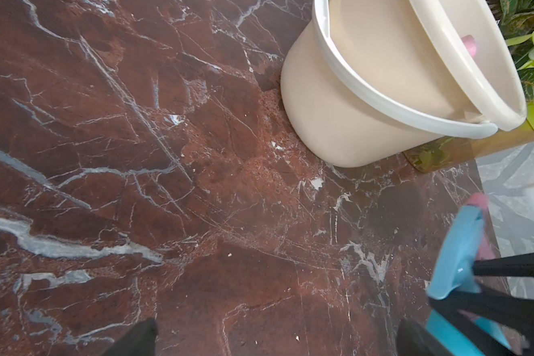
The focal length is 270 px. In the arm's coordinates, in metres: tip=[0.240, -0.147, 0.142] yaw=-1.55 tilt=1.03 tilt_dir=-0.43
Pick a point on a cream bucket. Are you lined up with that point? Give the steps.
Cream bucket: at (385, 87)
Going straight down, the gripper lands at: (165, 321)
Error right in the picture ≈ 0.115 m
Error up in the picture ≈ 0.165 m
Picture right, in the arm's axes = (cos(yaw), sin(yaw)) = (cos(-1.55), sin(-1.55)) = (0.021, -1.000)
Picture up, in the arm's axes = (-sin(yaw), cos(yaw)) = (1.000, 0.021)
Move = error right × picture right + error up × picture up = 0.115 × (0.021, -1.000) + 0.165 × (1.000, 0.021) = (0.167, -0.112) m
New position = tip + move = (0.240, -0.147) + (0.167, -0.112) = (0.407, -0.259) m
Length of the move = √(0.167² + (-0.112)²) = 0.201 m
Lined up (within 0.02 m)? 0.201 ≥ 0.02, so no
